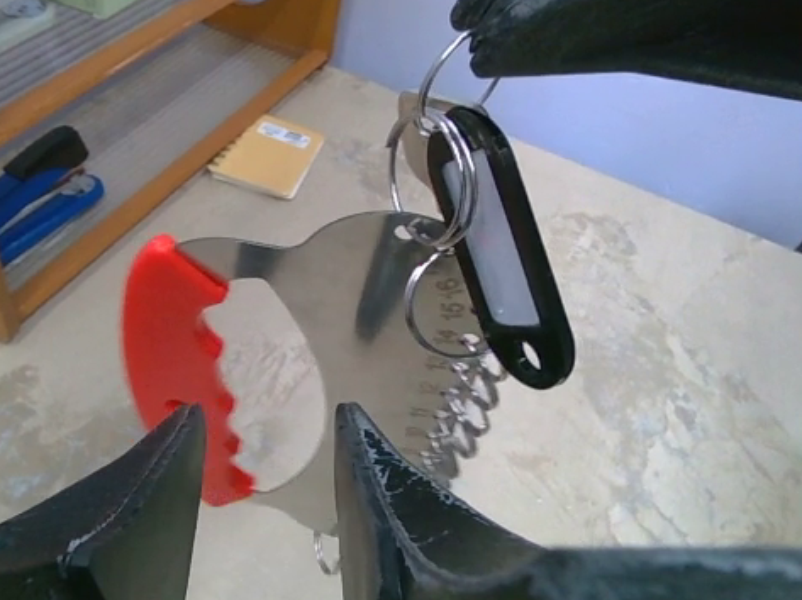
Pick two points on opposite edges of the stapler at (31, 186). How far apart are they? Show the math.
Actual size: about 6.2 cm
Edge pixels: (13, 159), (60, 228)
Apparent size = sqrt((60 - 13)^2 + (228 - 159)^2) = 83 px
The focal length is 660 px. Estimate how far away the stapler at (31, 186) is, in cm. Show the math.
Distance = focal length * actual size / apparent size = 660 * 6.2 / 83 = 49.3 cm
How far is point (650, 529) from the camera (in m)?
0.43
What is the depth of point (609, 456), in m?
0.46
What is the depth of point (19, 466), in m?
0.41
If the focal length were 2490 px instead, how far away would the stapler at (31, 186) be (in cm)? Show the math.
Distance = focal length * actual size / apparent size = 2490 * 6.2 / 83 = 186.0 cm
